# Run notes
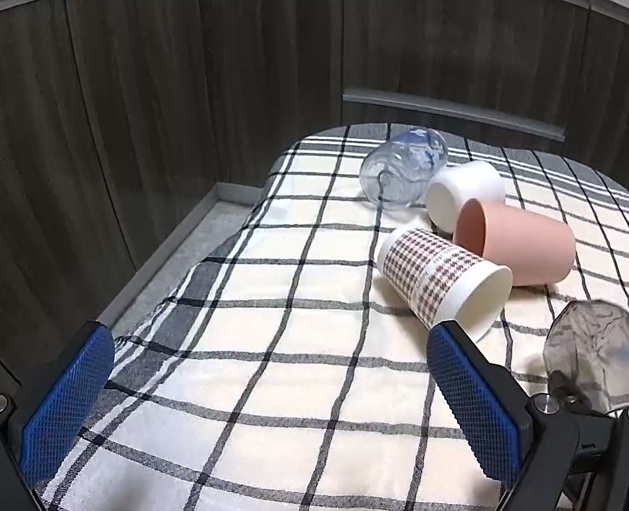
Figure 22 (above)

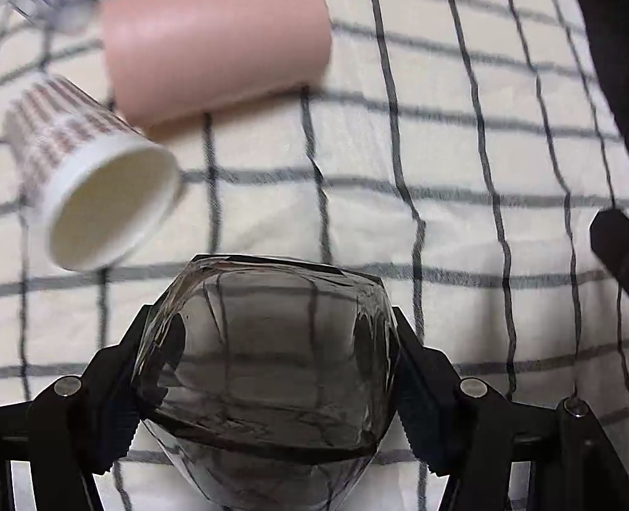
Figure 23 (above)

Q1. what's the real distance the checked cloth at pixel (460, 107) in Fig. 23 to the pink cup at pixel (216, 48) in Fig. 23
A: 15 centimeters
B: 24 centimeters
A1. A

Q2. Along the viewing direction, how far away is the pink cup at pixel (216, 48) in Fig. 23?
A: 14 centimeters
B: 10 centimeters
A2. A

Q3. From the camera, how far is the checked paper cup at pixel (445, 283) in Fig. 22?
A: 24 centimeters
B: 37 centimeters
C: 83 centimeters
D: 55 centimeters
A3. A

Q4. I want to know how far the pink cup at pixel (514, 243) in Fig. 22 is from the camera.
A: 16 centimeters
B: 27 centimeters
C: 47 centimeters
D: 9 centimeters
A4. B

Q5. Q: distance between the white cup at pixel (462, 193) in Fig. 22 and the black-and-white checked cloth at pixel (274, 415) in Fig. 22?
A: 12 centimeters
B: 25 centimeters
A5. B

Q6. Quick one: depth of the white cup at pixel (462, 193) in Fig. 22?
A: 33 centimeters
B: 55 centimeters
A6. A

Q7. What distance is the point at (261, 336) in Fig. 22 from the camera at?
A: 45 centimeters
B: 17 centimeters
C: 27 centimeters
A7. C

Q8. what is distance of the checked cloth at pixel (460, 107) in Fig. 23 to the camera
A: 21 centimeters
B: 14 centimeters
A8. A

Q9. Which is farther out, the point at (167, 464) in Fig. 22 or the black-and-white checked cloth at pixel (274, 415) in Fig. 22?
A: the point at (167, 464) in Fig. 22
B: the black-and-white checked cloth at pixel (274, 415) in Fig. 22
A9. B

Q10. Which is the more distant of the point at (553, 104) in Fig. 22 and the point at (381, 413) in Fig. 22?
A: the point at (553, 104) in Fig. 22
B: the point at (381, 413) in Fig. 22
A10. A

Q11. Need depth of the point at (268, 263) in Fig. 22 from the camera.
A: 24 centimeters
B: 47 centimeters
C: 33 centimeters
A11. C

